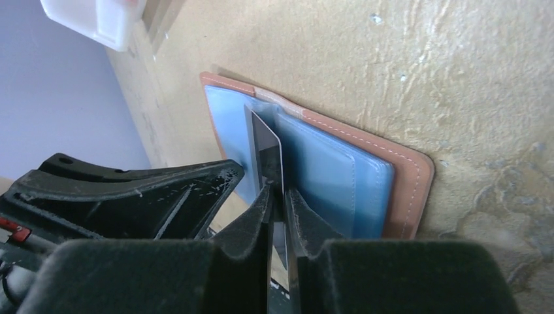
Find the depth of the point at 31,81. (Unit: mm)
596 millimetres.

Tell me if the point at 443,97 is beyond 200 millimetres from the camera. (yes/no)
No.

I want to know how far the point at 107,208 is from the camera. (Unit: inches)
6.5 inches.

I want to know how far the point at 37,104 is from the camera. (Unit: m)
0.606 metres.

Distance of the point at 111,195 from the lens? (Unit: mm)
161 millimetres.

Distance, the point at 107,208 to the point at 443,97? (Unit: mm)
177 millimetres.

